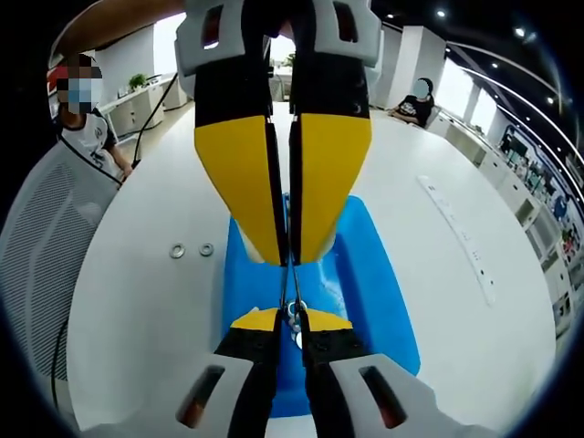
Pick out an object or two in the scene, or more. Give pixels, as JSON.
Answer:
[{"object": "tweezers", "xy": [283, 294]}]

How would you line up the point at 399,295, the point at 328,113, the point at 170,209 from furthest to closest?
the point at 170,209 → the point at 399,295 → the point at 328,113

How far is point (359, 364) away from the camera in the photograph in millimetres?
54

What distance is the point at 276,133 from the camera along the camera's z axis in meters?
0.385

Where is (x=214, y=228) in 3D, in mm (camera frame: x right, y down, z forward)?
(-88, 6, 205)

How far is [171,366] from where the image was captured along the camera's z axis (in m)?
0.103

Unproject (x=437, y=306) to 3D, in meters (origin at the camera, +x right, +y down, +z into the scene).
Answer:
(0.165, 0.095, 0.160)

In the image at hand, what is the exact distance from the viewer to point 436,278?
0.185m

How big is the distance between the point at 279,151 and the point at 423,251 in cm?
28.2

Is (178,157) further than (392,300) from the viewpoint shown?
Yes

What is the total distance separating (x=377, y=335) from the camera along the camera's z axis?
12.9 centimetres

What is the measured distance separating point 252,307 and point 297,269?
0.057 meters

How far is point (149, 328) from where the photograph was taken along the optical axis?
11.9 cm

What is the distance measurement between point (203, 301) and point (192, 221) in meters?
0.101

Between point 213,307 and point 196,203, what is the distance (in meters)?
0.140

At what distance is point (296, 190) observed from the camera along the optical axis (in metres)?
0.057

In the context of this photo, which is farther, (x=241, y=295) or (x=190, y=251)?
(x=190, y=251)

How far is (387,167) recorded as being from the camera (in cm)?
34.5
